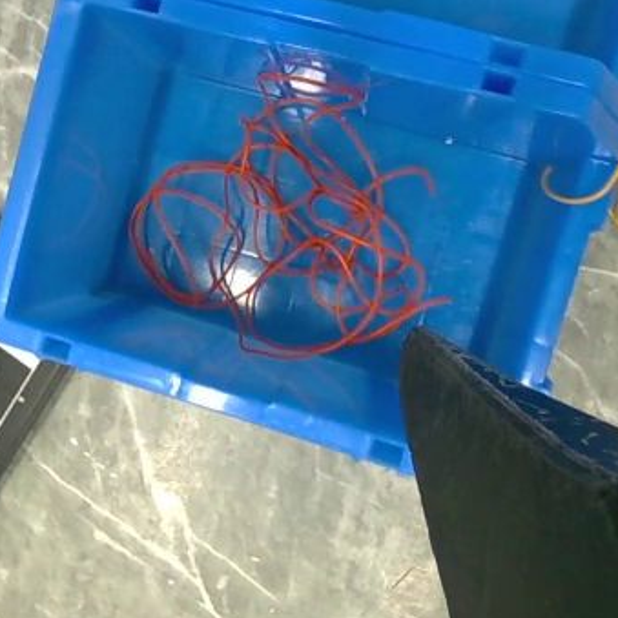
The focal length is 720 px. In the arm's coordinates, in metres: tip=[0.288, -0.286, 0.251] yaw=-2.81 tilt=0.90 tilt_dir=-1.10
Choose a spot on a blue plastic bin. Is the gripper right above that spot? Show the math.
Blue plastic bin: at (144, 88)
Spot straight below the gripper: (291, 291)
Gap right in the picture ≈ -0.073 m
Gap up in the picture ≈ 0.104 m
Picture right, in the arm's axes = (cos(yaw), sin(yaw)) = (cos(-2.81), sin(-2.81)) = (-0.946, -0.326)
Picture up, in the arm's axes = (-sin(yaw), cos(yaw)) = (0.326, -0.946)
Move = gap right × picture right + gap up × picture up = -0.073 × (-0.946, -0.326) + 0.104 × (0.326, -0.946) = (0.103, -0.075) m
Goal = tip + move = (0.288, -0.286) + (0.103, -0.075) = (0.391, -0.361) m
Length of the move = √(0.103² + (-0.075)²) = 0.127 m
Lined up (within 0.02 m)? 0.127 ≥ 0.02, so no
